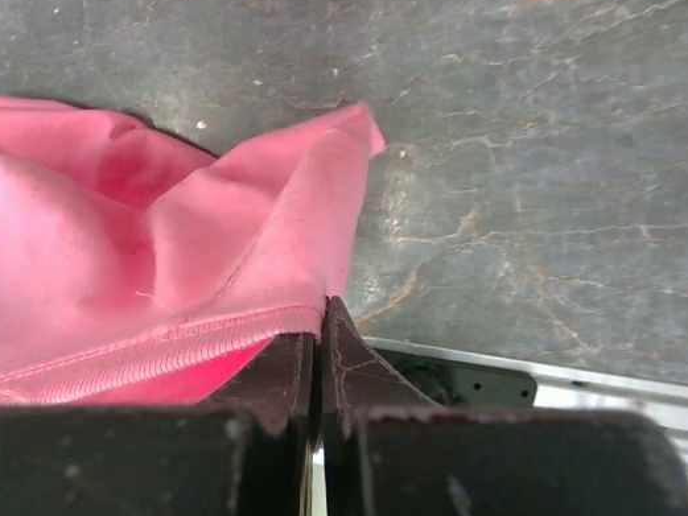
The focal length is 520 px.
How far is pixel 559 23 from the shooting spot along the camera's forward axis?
37.5 cm

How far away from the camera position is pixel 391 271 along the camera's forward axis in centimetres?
42.2

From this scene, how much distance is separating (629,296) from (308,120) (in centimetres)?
29.4

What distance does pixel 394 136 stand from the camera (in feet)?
1.30

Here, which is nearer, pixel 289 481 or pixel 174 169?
pixel 289 481

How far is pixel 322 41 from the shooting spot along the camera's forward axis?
381mm

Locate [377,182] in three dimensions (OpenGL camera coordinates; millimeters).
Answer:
(26, 59, -404)

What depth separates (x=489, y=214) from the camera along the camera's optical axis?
1.343ft

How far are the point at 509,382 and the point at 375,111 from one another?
0.803 feet

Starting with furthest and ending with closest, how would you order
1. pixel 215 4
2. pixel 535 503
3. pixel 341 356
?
pixel 215 4 > pixel 341 356 > pixel 535 503

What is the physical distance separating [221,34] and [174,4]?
4.0cm

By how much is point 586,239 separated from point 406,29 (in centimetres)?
21.5

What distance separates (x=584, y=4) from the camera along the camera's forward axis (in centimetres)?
37.2

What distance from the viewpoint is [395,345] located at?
43.7cm

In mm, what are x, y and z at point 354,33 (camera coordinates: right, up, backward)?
(8, 166, -379)

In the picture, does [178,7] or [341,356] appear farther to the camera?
[178,7]

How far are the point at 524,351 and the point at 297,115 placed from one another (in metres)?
0.27

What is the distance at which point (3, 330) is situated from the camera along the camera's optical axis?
0.898ft

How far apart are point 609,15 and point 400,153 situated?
0.580 feet

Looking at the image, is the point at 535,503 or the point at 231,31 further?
the point at 231,31

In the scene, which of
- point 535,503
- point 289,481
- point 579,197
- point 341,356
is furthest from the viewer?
point 579,197

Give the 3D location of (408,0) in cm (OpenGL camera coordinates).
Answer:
(4.7, 18.7, -37.3)

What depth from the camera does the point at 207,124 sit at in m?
0.40
